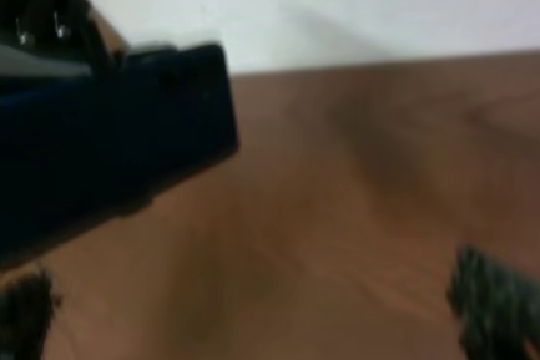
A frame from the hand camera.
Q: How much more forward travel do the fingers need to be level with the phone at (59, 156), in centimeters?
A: Approximately 10.4 cm
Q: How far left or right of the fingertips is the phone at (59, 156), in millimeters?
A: Left 86 mm
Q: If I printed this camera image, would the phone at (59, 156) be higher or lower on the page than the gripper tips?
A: Higher
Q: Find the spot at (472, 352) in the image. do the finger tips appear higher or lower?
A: Higher
